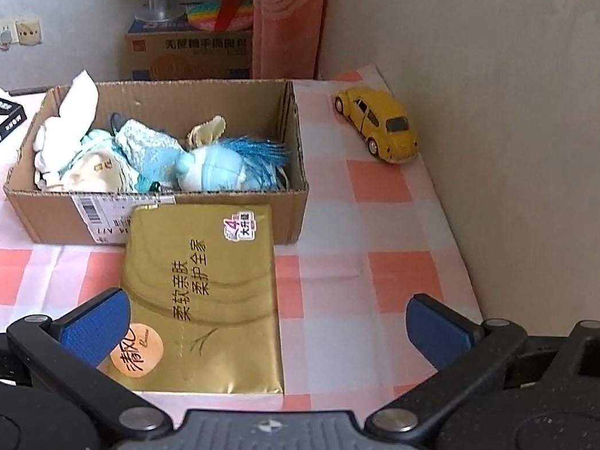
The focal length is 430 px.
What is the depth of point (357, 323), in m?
0.290
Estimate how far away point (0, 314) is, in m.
0.277
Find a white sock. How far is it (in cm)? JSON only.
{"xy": [68, 123], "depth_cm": 31.6}
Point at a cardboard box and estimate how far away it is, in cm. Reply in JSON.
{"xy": [53, 211], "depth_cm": 29.0}
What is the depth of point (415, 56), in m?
0.430
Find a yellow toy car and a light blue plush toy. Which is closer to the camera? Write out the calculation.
Yellow toy car: at (377, 124), depth ≈ 40.9 cm
Light blue plush toy: at (212, 166), depth ≈ 32.8 cm
Compare the depths: 32.8 < 40.9
Closer: light blue plush toy
